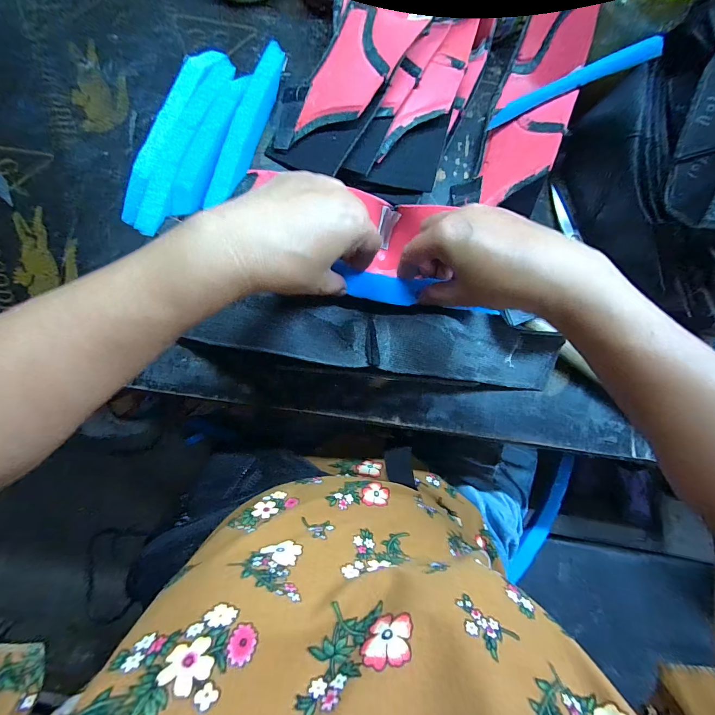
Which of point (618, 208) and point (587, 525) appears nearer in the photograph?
point (618, 208)

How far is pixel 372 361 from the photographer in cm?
29.1

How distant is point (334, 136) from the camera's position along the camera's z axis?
351mm

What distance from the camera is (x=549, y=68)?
1.247ft

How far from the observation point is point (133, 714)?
135 millimetres

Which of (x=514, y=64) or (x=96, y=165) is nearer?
(x=96, y=165)

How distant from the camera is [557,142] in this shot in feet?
1.106

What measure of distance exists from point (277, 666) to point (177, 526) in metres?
0.235

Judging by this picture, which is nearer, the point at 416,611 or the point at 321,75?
the point at 416,611

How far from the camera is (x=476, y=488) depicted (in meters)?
0.456

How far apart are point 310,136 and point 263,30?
0.158 m

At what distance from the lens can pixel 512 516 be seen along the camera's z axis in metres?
0.456

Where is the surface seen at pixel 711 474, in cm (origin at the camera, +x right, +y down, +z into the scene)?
(21.8, 7.2, 21.6)

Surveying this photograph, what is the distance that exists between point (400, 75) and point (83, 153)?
1.070ft

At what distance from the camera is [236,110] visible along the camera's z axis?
35.2 centimetres

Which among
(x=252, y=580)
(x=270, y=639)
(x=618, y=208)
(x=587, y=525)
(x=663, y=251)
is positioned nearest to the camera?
(x=270, y=639)

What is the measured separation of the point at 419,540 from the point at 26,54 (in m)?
0.607

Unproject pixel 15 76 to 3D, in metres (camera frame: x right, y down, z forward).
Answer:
(-0.353, -0.290, 0.361)

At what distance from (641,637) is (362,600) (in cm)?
61.9

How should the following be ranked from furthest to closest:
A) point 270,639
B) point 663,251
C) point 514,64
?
point 514,64 > point 663,251 > point 270,639

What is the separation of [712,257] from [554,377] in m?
0.155

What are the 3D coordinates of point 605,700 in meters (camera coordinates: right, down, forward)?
(0.119, 0.164, 0.168)

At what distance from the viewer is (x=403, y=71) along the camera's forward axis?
34.1cm
